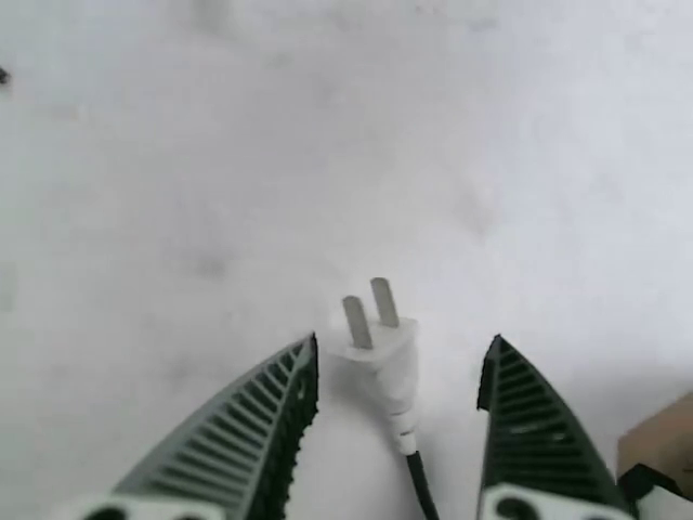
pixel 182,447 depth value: 9 centimetres.
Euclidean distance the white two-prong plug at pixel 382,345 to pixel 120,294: 8 centimetres.
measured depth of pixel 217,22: 14 centimetres.
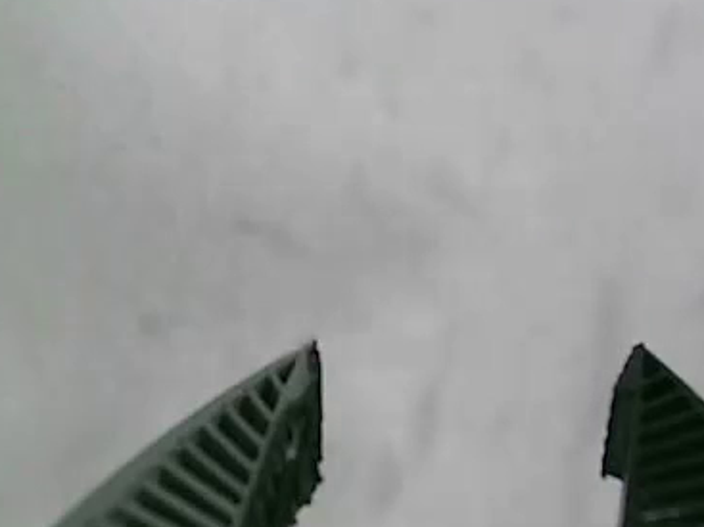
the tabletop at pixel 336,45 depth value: 16 centimetres.
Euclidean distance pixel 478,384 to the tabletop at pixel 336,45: 7 centimetres.
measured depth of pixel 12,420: 16 centimetres.
